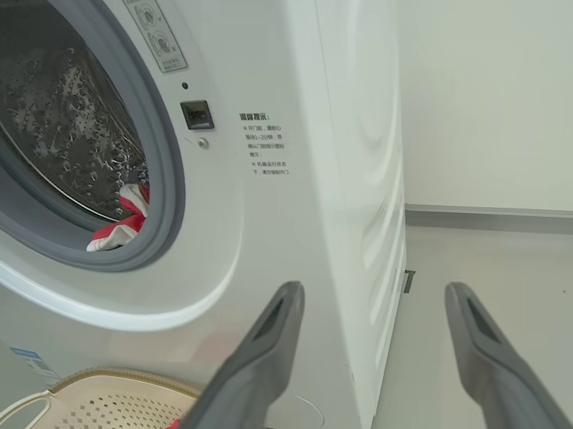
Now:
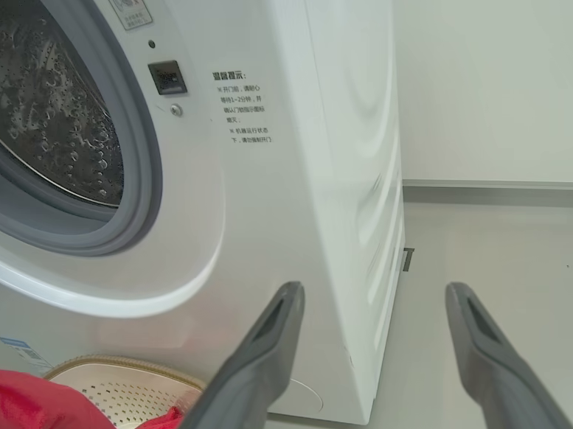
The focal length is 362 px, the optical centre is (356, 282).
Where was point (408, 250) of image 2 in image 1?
[409, 272]
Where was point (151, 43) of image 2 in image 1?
[184, 85]
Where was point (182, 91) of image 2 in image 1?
[210, 126]
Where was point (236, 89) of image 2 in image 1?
[259, 128]
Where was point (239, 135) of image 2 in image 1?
[260, 167]
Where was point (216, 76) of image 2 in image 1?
[242, 116]
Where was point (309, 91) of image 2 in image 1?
[324, 130]
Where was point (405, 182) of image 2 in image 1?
[407, 206]
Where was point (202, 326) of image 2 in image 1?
[212, 341]
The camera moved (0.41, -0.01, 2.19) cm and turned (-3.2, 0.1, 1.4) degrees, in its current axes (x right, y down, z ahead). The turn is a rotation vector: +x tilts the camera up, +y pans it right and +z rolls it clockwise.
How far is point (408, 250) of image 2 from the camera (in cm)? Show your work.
Same point in image 1: (409, 272)
Lens distortion: small
Corrected for the turn = (409, 272) rotated by (3.2, -0.1, -1.4) degrees = (408, 250)
Parallax in x = 408 − 408 = 0 px, too small to triangulate
Depth ≈ 84.9 cm
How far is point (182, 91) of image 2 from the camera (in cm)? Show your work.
Same point in image 1: (210, 126)
Lens distortion: small
Corrected for the turn = (210, 126) rotated by (3.2, -0.1, -1.4) degrees = (201, 105)
Parallax in x = 201 − 182 = 19 px
Pixels from centre = 201 − 356 = -155 px
Depth = (focal length × move right − pixels from centre × move ahead) ÷ parallax = (362 × 0.41 − (-155) × 2.19) ÷ 19 = (148.42 − (-339.45)) ÷ 19 = 487.87 ÷ 19 = 25.7 cm
